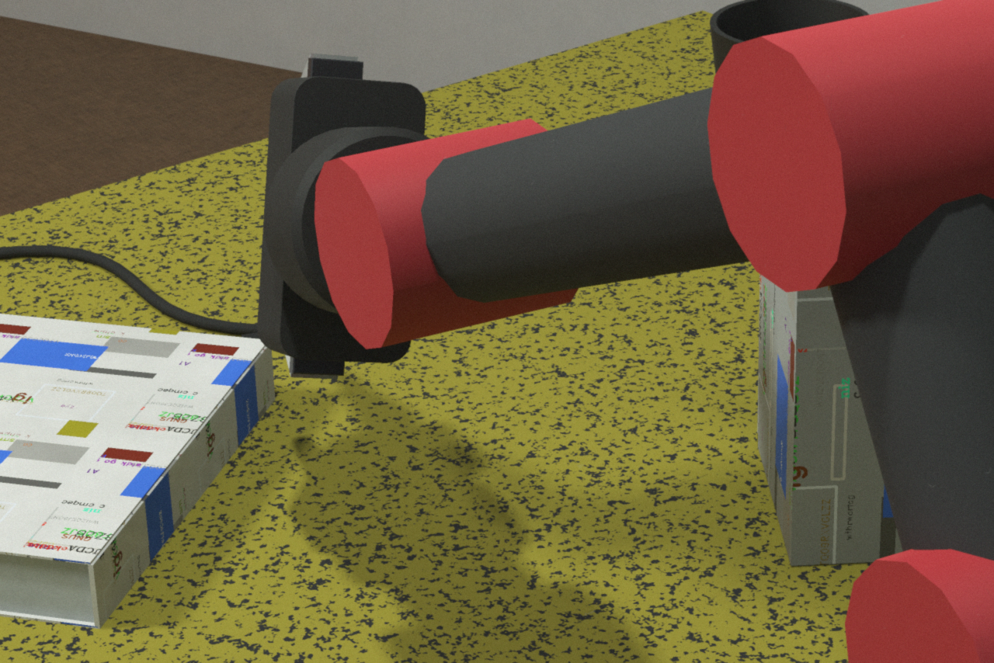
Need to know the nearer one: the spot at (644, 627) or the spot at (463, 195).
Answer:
spot at (463, 195)
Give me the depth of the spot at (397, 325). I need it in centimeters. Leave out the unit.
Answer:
80.0
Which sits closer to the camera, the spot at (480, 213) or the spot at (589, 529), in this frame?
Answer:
spot at (480, 213)
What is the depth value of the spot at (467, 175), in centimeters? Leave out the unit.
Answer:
77.5
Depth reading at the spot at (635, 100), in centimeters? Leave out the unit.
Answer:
141.6
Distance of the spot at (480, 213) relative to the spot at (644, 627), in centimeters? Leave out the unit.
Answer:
23.3
